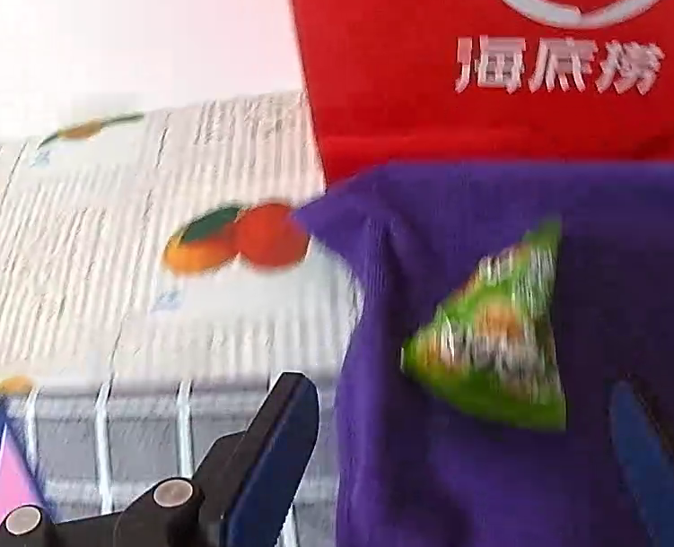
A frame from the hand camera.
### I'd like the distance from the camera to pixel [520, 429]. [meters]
0.214 m.

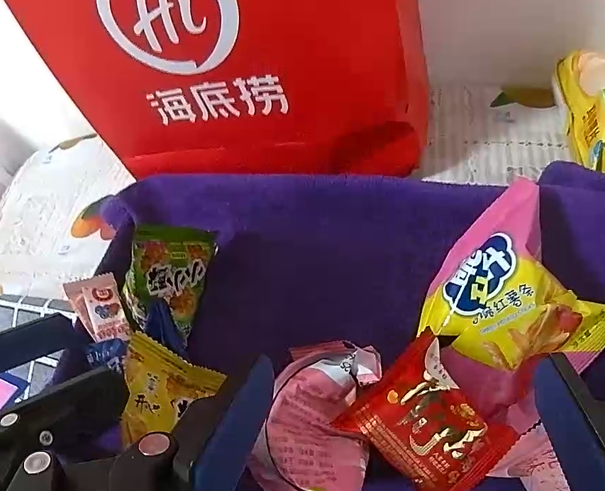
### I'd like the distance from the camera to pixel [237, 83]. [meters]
0.225 m.

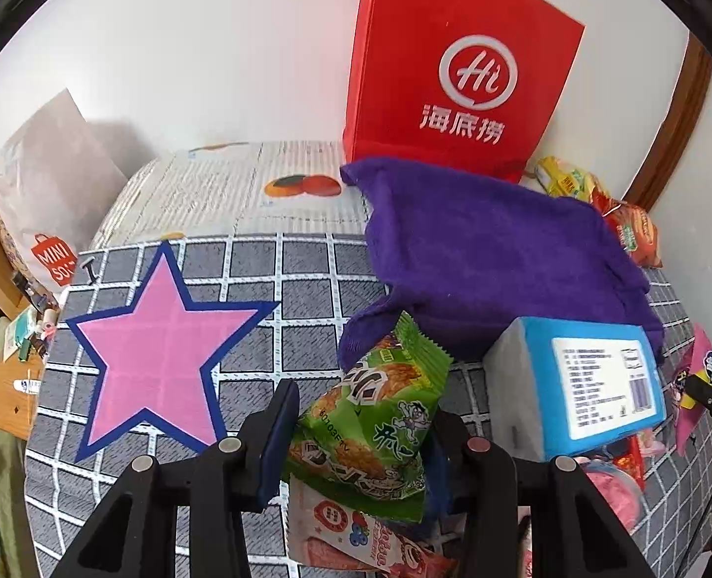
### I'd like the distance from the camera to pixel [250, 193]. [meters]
0.299 m.

